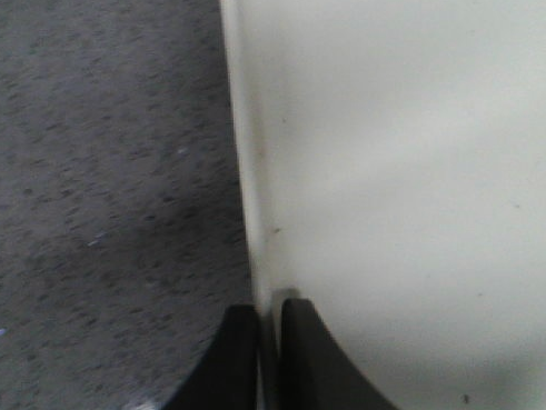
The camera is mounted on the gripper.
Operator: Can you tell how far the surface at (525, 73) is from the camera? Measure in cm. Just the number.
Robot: 15.5
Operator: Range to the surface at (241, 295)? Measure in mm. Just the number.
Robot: 244
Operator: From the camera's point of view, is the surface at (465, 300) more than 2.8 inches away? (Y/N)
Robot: Y
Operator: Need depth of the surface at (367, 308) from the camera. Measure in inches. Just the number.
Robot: 5.9
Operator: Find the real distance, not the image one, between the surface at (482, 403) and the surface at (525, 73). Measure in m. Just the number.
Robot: 0.093
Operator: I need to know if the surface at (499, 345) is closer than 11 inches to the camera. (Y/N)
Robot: Y
